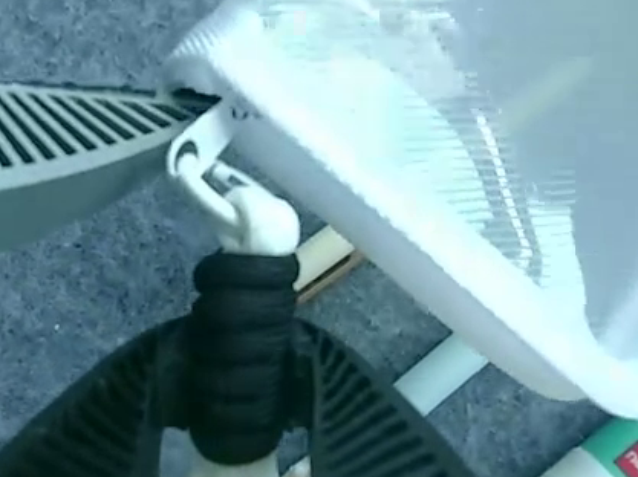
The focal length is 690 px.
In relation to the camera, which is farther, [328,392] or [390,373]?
[390,373]

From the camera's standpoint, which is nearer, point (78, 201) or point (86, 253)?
point (78, 201)

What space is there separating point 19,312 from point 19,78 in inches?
2.90

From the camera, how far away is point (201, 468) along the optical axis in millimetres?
118

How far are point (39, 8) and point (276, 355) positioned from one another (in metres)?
0.159

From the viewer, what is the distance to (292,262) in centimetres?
12.1

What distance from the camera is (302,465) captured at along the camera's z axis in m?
0.193

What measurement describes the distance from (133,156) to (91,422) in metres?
0.043

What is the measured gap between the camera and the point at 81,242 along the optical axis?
206mm

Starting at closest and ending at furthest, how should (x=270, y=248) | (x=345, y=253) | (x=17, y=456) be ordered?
(x=17, y=456) < (x=270, y=248) < (x=345, y=253)

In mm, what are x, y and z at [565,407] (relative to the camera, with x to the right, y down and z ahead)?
(70, 48, 205)

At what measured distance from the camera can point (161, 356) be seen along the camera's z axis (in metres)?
0.113

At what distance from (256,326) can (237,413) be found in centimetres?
1.4

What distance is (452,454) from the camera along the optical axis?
0.095m

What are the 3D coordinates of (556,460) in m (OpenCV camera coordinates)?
(0.066, 0.062, 0.202)

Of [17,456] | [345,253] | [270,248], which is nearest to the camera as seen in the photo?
[17,456]

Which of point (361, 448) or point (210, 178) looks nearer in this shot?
point (361, 448)

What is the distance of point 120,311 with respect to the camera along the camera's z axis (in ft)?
0.670

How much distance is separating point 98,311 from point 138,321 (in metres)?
0.013

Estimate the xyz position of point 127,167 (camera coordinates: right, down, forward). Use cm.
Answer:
(-3.2, -1.2, 11.3)

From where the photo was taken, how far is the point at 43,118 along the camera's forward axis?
0.350 ft

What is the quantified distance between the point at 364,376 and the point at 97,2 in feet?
0.536

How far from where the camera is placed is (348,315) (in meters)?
0.205
